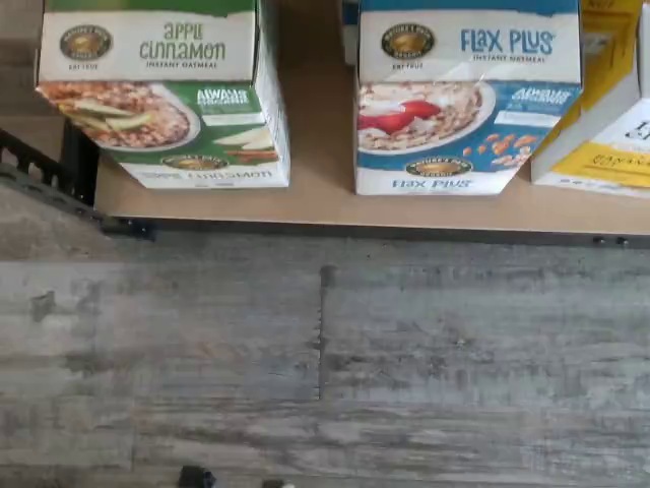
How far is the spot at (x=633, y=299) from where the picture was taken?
Close to 59.6cm.

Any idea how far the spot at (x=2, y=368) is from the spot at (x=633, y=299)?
I get 62.3cm.

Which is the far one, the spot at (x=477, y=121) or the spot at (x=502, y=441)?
The spot at (x=502, y=441), it's more distant.

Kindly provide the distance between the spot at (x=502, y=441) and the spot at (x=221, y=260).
About 32.4cm.

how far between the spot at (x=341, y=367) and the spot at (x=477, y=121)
approx 29.8cm

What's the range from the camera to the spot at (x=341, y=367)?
59.8cm from the camera.

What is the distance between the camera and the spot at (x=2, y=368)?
It's 61.3cm away.

